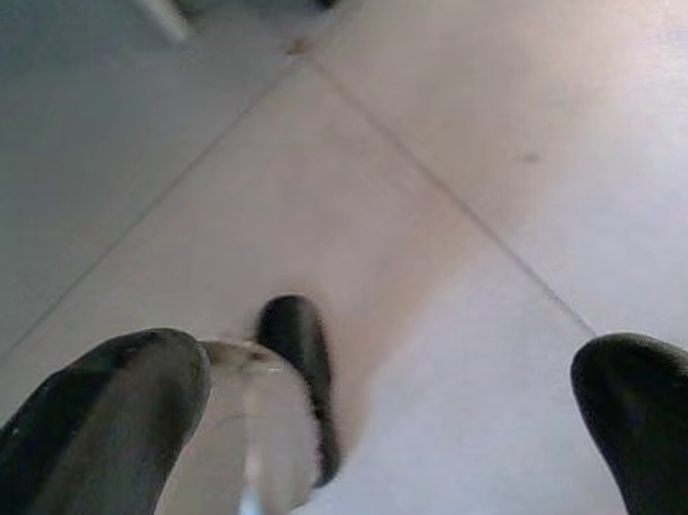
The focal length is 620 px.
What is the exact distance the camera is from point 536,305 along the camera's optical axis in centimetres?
62.8

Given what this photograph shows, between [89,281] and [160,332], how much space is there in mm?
627

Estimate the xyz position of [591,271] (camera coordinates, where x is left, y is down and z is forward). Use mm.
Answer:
(-251, 15, 626)

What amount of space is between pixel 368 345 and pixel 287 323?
0.087 meters

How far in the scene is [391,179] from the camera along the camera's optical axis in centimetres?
64.9

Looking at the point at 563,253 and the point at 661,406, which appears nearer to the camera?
the point at 661,406

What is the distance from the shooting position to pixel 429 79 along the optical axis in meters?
0.655

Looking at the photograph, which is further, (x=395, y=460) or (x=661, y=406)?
(x=395, y=460)

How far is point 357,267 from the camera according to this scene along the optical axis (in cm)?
64.5

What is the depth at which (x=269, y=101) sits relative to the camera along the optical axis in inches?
26.28

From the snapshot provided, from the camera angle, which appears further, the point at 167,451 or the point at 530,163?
the point at 530,163

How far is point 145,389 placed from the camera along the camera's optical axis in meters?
0.084

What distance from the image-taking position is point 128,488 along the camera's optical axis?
78 mm

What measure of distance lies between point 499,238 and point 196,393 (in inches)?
22.18

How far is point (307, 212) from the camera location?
2.145 feet

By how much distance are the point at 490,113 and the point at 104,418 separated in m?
0.625

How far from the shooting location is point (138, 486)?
0.267 ft

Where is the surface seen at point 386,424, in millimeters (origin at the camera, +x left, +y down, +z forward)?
(-44, 172, 631)

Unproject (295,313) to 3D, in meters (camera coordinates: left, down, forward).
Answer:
(0.049, 0.056, 0.625)

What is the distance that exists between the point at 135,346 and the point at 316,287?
560 mm

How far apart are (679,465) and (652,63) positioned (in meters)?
0.669
